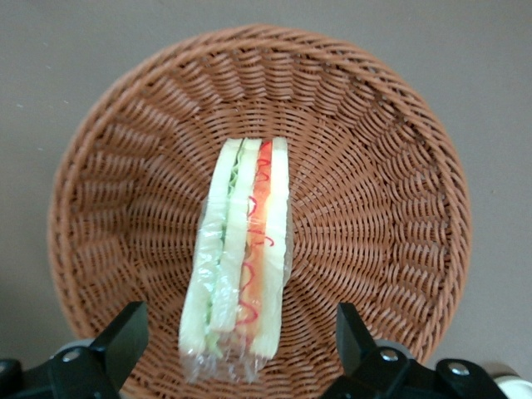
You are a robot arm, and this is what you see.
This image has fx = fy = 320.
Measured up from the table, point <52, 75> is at 0.0 cm.
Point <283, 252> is 9.8 cm above the table.
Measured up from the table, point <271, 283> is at 10.9 cm.
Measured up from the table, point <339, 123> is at 1.6 cm.
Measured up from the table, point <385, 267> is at 1.5 cm.
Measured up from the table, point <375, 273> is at 1.5 cm.
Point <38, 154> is 0.0 cm above the table.
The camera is 27.6 cm above the table.
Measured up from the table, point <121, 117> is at 5.1 cm.
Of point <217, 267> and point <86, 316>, point <86, 316> is lower.
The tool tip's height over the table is 11.8 cm.
